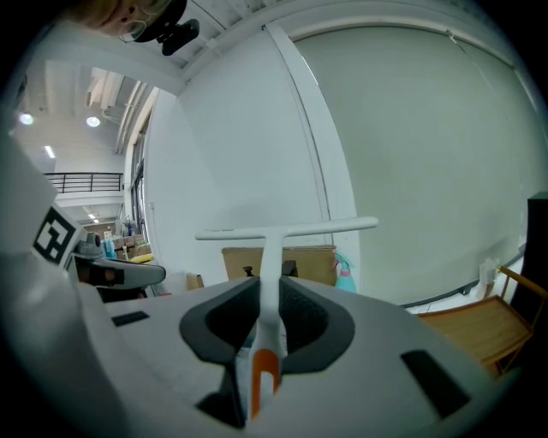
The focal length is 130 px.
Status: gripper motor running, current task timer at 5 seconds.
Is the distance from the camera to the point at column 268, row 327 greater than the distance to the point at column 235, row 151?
No.
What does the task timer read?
5 seconds
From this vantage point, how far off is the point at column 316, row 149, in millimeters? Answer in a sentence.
Relative to the camera, the point at column 316, row 149 sits at a depth of 459 mm.
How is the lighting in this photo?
Bright and fairly even
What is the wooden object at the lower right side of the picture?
It looks like a wooden chair.
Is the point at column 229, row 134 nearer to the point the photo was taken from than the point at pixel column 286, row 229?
No.
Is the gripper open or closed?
Closed around a tool
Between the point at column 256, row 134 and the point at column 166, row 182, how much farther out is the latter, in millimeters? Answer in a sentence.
The depth of the point at column 166, row 182 exceeds that of the point at column 256, row 134 by 486 mm.
